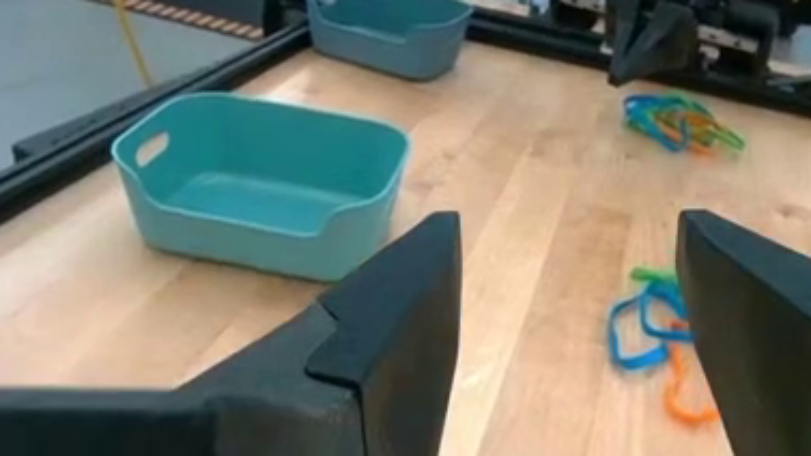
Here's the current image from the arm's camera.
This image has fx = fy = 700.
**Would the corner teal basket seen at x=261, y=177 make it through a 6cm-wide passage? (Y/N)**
N

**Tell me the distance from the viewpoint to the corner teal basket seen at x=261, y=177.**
Estimated at 46.2cm.

